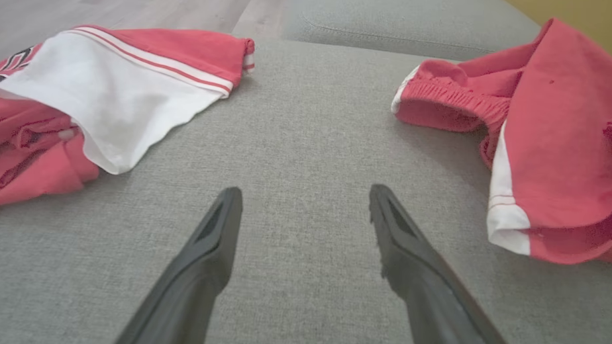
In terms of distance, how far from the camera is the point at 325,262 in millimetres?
171

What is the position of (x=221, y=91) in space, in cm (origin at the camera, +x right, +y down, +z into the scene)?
(-6.8, -6.5, 26.2)

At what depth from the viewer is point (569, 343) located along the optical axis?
15.4 cm

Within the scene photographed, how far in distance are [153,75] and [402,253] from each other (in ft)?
0.813

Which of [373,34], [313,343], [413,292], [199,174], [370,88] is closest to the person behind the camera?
[413,292]

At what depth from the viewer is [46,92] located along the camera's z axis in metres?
0.181

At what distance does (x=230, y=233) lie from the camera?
0.292ft

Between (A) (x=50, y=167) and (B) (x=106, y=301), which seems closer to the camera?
(B) (x=106, y=301)

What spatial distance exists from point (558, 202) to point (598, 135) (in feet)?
0.185

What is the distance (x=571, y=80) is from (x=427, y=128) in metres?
0.097

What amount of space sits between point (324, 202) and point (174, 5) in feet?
5.458

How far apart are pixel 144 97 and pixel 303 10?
1.545 feet

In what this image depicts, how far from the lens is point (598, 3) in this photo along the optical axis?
0.601 metres

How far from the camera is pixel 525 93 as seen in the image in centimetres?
19.2

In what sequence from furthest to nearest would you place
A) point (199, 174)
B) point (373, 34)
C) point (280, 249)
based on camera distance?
point (373, 34) > point (199, 174) > point (280, 249)

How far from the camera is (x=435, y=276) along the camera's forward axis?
72mm

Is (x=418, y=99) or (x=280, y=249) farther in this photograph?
(x=418, y=99)

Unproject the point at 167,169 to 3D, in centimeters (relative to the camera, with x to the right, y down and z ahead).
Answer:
(-8.9, -0.2, 20.7)

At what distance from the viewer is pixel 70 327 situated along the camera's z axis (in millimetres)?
141

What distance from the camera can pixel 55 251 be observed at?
6.43 inches

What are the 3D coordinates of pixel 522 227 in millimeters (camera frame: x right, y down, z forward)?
(102, 26, 151)

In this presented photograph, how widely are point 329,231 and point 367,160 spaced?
0.067 metres

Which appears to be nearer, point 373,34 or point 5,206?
point 5,206
